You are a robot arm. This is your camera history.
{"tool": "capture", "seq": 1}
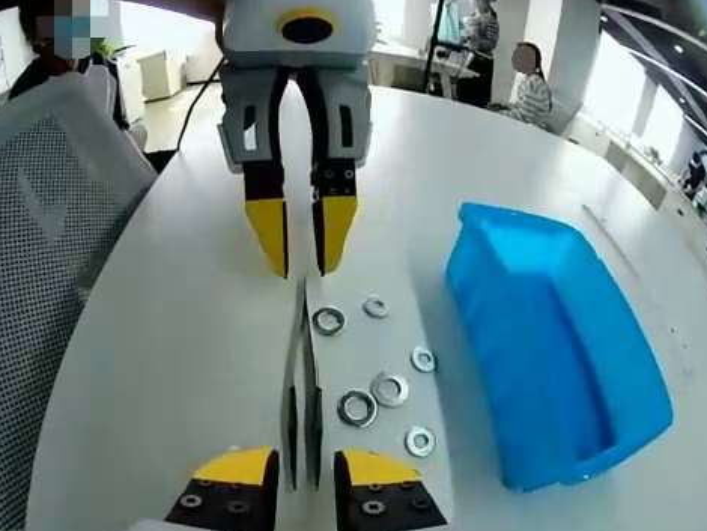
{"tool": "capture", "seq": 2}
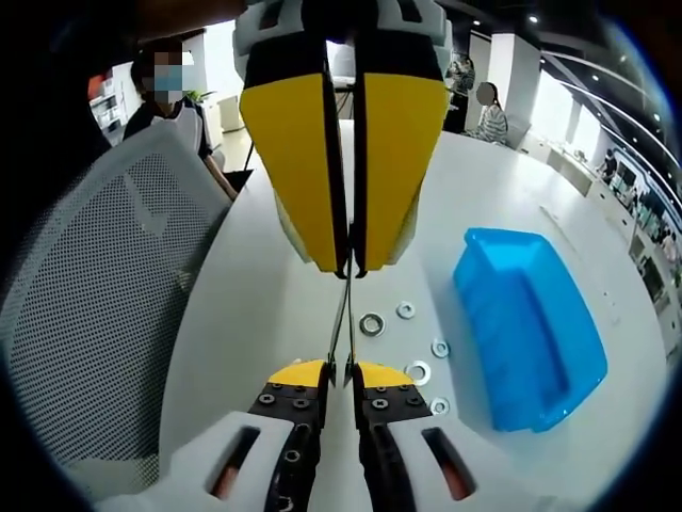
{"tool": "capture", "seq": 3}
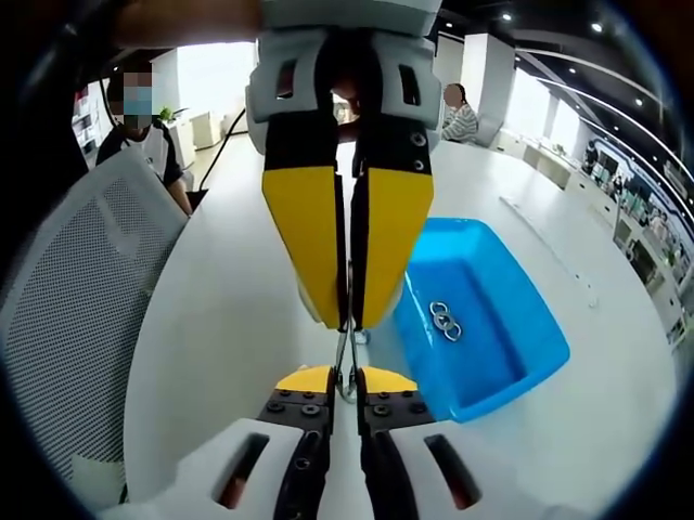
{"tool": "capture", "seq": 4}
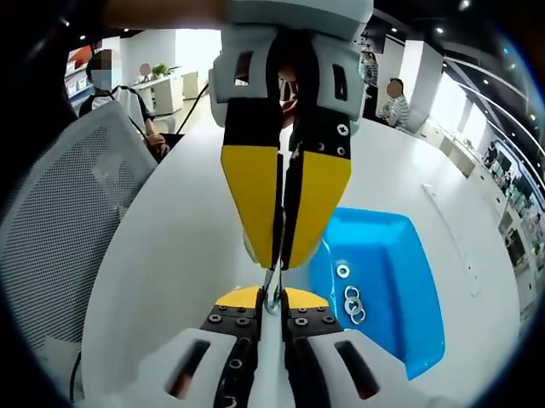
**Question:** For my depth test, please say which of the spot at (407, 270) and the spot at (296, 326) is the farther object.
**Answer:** The spot at (407, 270)

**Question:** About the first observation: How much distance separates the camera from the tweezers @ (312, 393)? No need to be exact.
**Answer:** 143 millimeters

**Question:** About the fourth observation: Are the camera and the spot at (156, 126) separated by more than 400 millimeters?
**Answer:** Yes

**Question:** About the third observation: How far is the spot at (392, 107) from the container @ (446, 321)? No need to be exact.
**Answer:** 171 millimeters

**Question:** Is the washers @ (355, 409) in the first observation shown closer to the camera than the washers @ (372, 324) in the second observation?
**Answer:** Yes

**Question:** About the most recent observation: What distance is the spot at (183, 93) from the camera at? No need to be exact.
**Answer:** 2963 millimeters

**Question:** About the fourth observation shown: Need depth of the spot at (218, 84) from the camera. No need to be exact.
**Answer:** 62 millimeters

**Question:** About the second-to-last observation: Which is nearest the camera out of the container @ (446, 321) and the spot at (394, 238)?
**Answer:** The spot at (394, 238)

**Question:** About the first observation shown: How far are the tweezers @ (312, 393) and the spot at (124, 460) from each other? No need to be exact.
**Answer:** 100 millimeters

